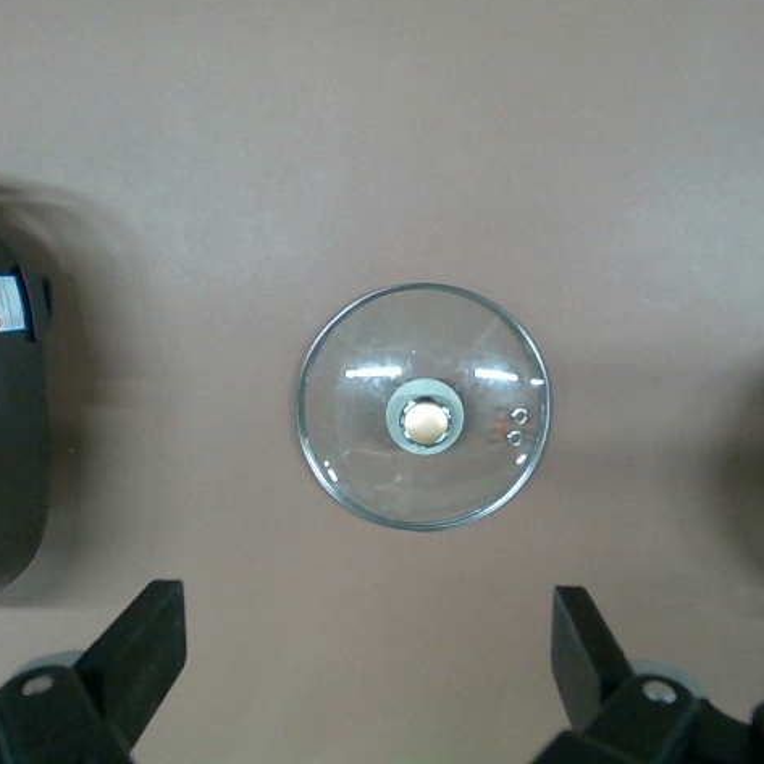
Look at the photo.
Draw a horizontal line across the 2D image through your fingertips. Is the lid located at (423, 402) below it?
no
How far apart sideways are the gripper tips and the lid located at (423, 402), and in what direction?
2.3 cm right
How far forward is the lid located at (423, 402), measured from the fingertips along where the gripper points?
~38.3 cm
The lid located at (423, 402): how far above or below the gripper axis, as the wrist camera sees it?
1.2 cm up
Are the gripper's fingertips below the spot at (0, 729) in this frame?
no
